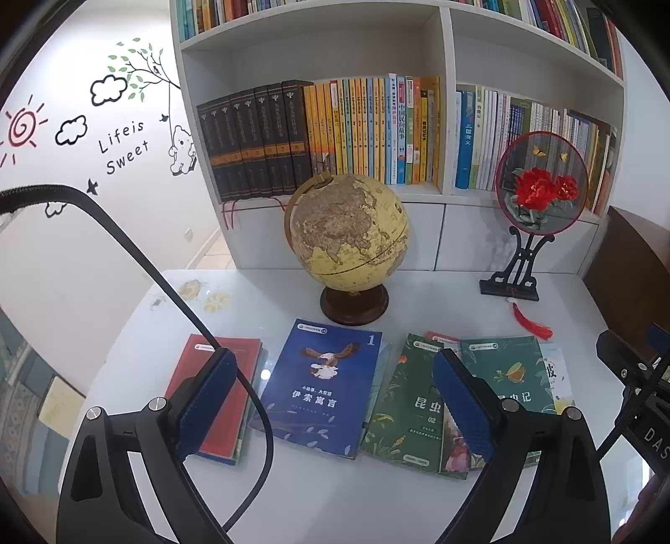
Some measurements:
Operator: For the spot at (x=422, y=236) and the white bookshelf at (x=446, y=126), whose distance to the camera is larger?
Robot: The spot at (x=422, y=236).
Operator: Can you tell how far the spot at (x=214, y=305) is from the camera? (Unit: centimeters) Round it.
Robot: 56 centimeters.
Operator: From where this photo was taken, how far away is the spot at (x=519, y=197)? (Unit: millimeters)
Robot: 358 millimeters.
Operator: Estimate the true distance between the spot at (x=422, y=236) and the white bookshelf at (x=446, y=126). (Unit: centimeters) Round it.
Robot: 24 centimeters.
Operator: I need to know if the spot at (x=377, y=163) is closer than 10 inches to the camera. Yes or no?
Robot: No.
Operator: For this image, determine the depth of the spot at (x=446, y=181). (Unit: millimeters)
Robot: 428 millimeters.
